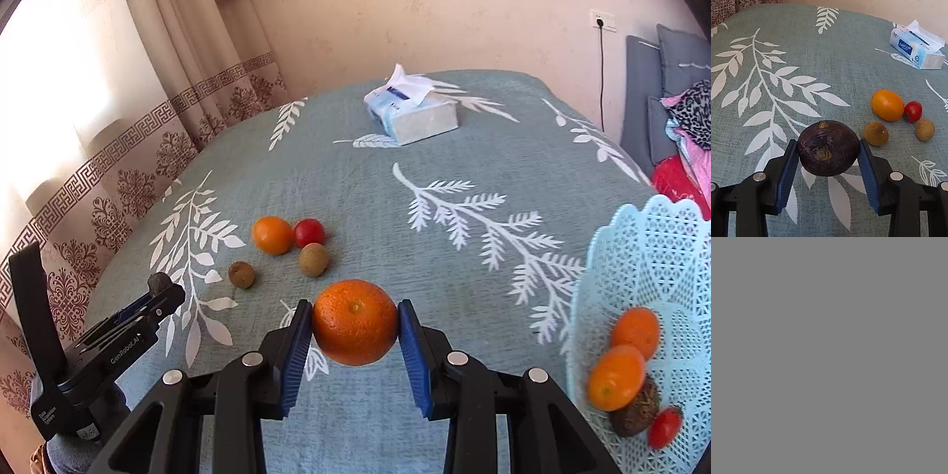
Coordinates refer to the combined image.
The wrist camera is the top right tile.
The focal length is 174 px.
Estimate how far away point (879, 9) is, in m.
1.018
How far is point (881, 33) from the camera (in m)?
0.445
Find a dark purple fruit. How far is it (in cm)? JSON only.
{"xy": [829, 148], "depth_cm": 10.6}
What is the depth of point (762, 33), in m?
0.343
